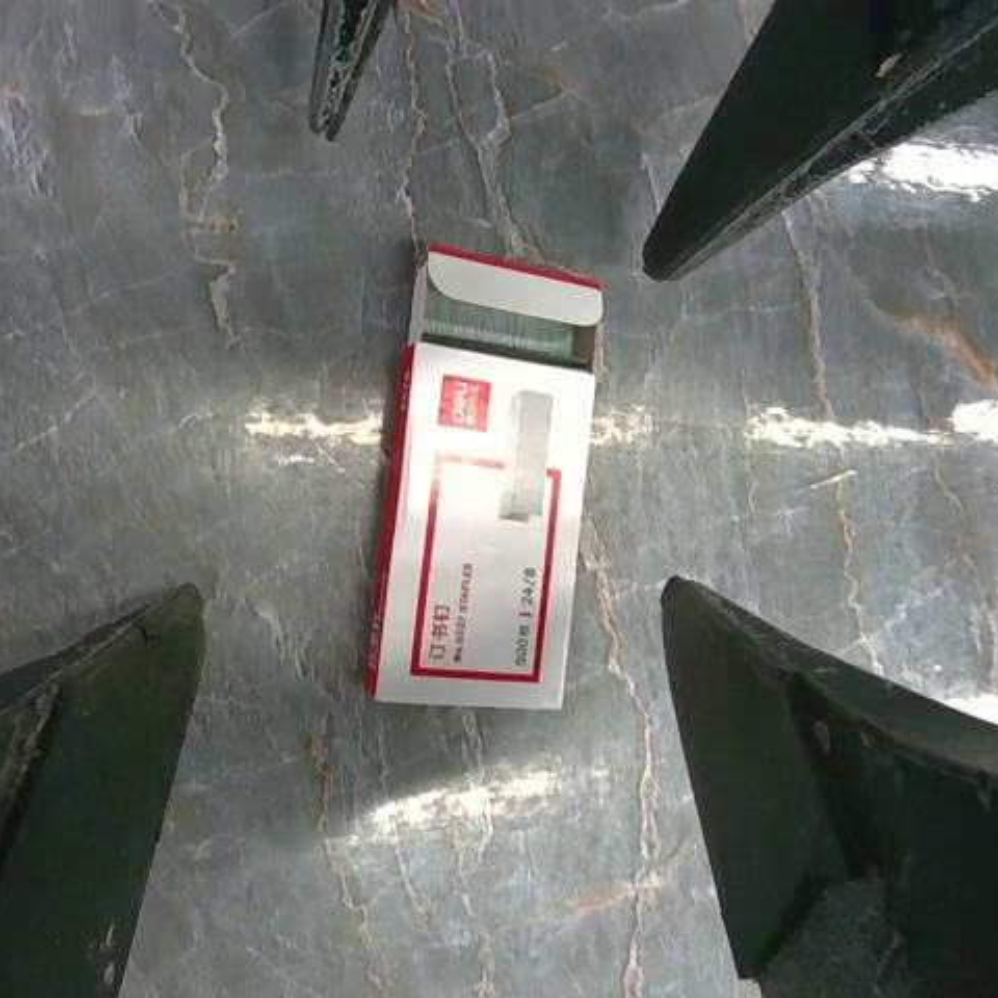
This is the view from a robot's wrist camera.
Physically, the slid-open box located at x=495, y=396 is about 9 cm in length.
Measured across, the slid-open box located at x=495, y=396 comes to 4 cm.
